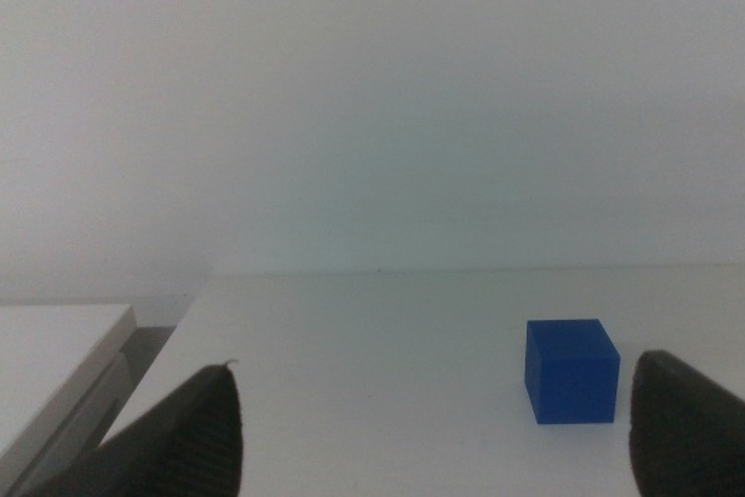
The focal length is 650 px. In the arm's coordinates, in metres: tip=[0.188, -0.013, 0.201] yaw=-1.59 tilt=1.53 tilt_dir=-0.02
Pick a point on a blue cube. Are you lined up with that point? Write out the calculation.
Blue cube: at (571, 352)
Where the gripper would land if lowered straight down: below the image
Gap right in the image ≈ 0.101 m
Gap up in the image ≈ 0.258 m
Image right, in the arm's axes = (cos(yaw), sin(yaw)) = (cos(-1.59), sin(-1.59)) = (-0.019, -1.000)
Image up, in the arm's axes = (-sin(yaw), cos(yaw)) = (1.000, -0.019)
Move = gap right × image right + gap up × image up = 0.101 × (-0.019, -1.000) + 0.258 × (1.000, -0.019) = (0.256, -0.106) m
Goal = tip + move = (0.188, -0.013) + (0.256, -0.106) = (0.444, -0.119) m
Distance to move = √(0.256² + (-0.106)²) = 0.277 m
Lined up (within 0.02 m)? 0.277 ≥ 0.02, so no
